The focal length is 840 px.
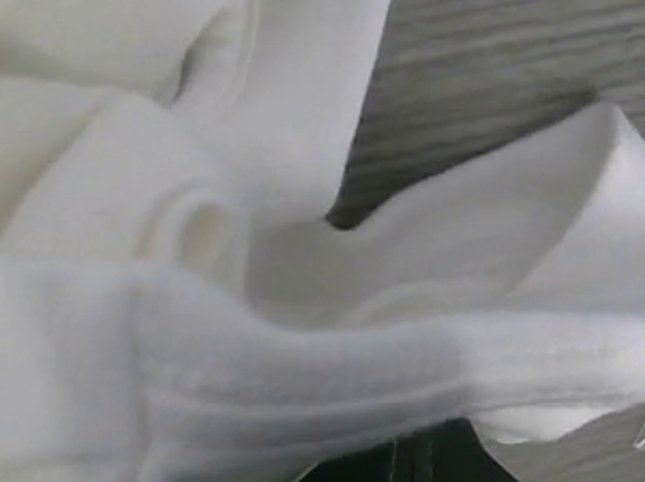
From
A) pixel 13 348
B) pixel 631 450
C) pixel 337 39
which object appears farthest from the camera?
pixel 631 450

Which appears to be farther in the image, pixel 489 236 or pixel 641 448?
pixel 641 448

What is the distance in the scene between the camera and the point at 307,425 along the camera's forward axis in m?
0.106

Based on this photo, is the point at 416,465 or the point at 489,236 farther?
the point at 489,236

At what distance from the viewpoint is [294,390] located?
0.343ft

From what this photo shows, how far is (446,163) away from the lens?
0.137 m

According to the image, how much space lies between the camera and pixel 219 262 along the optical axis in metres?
0.124

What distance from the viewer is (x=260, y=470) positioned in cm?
10.6

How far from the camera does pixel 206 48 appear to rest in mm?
121

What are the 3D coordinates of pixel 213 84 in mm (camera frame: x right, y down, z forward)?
(-15, -22, 122)

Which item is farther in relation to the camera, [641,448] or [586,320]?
[641,448]

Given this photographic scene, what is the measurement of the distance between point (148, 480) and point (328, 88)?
0.059m

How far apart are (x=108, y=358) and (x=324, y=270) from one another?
0.043 m

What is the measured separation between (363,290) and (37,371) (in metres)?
0.052

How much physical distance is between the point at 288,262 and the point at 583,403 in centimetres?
5.1

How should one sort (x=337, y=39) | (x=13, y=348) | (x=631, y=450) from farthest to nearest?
1. (x=631, y=450)
2. (x=337, y=39)
3. (x=13, y=348)

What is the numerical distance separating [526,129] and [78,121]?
6.8cm

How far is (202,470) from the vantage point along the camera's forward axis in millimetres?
104

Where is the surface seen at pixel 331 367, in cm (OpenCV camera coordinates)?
(0.1, 1.6, 10.5)

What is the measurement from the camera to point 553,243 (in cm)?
12.6

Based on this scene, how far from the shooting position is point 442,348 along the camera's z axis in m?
0.110

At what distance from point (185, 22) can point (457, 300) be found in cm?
5.6

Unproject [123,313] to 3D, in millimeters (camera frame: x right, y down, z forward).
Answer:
(-23, 9, 100)
